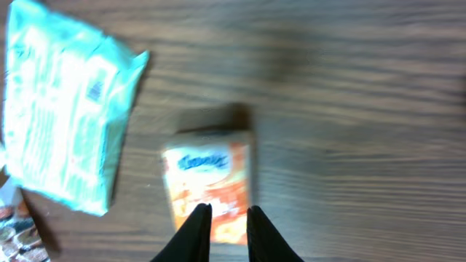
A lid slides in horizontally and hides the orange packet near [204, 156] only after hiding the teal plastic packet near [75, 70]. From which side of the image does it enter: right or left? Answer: Left
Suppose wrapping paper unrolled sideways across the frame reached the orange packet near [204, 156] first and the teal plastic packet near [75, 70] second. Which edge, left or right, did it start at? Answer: Right
